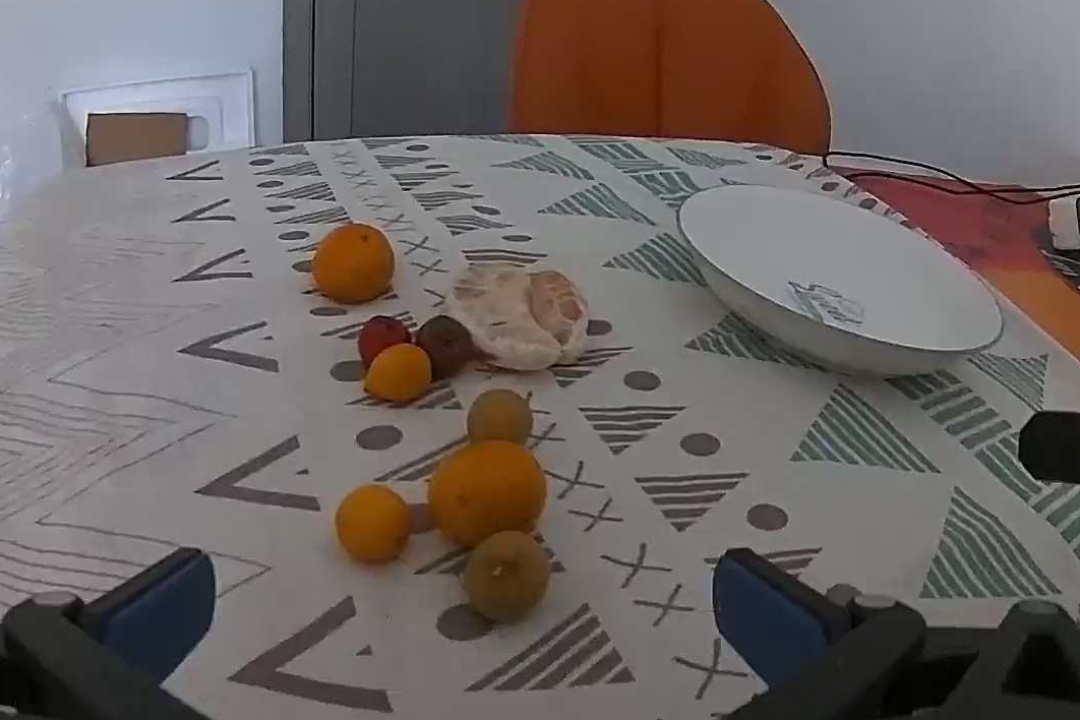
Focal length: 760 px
Operator: I'm wondering whether the small orange fruit at (353, 262) is less wide than 2 cm. Yes or no?
Robot: no
Operator: Quick one: the small orange fruit at (353, 262) or the white plate at (839, 281), which is farther out from the camera? Answer in a sentence.
Robot: It's the white plate.
